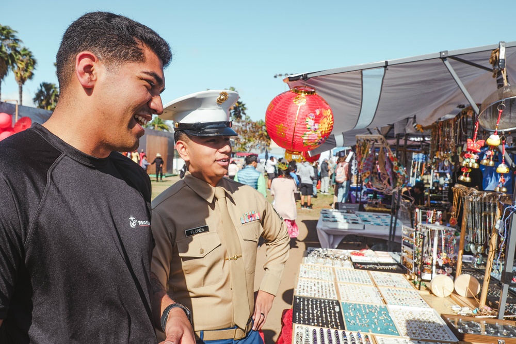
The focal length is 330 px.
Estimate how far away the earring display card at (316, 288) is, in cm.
299.4
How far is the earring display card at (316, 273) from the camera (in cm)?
341.2
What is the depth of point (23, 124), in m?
3.615
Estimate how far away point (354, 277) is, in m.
3.328
